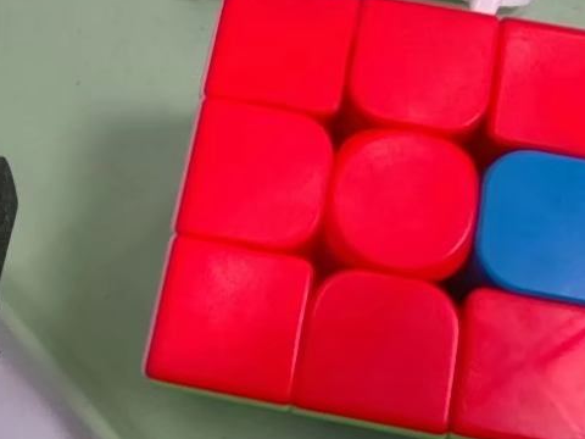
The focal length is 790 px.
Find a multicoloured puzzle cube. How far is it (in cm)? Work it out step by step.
Position in the image: (390, 283)
Edges: (371, 425), (442, 6)
Size in the image = √((442 − 371)² + (425 − 6)²) = 425 px
True size ≈ 5.4 cm
Distance = focal length × true size / size in the image = 790 × 5.4 / 425 = 10.0 cm
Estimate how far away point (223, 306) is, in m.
0.094
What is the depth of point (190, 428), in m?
0.147
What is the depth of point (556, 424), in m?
0.090
